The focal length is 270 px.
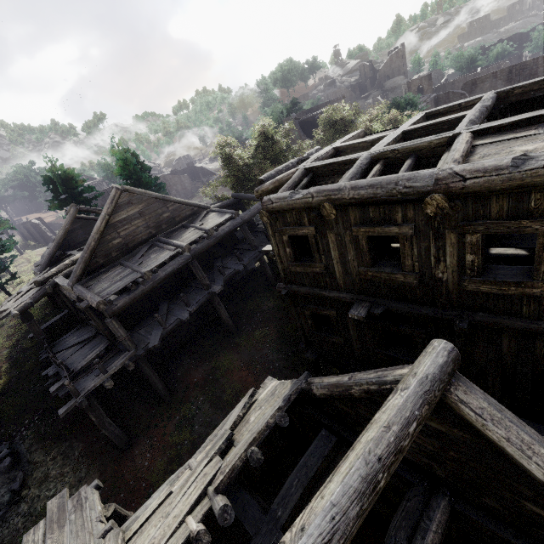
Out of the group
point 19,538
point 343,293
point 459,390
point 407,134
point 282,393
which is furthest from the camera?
point 19,538

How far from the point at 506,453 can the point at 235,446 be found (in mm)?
4588

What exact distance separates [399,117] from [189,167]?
5935 cm

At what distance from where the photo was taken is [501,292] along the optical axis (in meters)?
4.97

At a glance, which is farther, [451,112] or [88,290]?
[88,290]

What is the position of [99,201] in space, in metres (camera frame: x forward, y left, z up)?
(44.50, 28.30, 11.61)

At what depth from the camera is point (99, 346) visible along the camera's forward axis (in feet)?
42.9

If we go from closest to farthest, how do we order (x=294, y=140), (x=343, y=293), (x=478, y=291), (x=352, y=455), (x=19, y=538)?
(x=352, y=455), (x=478, y=291), (x=343, y=293), (x=19, y=538), (x=294, y=140)

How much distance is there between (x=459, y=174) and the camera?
14.8 feet

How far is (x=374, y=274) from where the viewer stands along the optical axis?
6.56 metres

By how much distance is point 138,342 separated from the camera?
12.5m

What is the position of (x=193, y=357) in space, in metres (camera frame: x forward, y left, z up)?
(14.99, 4.33, -4.71)

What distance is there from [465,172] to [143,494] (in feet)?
46.4

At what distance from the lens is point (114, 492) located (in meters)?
10.5

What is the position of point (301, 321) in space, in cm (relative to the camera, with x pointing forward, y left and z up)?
(966, -104, -177)

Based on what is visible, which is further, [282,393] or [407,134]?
[407,134]

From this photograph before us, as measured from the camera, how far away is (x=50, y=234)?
148 feet

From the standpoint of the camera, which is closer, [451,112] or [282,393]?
[282,393]

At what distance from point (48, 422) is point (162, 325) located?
25.7 ft

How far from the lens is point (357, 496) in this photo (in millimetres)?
2557

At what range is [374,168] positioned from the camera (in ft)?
23.0

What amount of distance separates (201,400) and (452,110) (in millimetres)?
15438

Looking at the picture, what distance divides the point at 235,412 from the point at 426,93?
93.0 meters
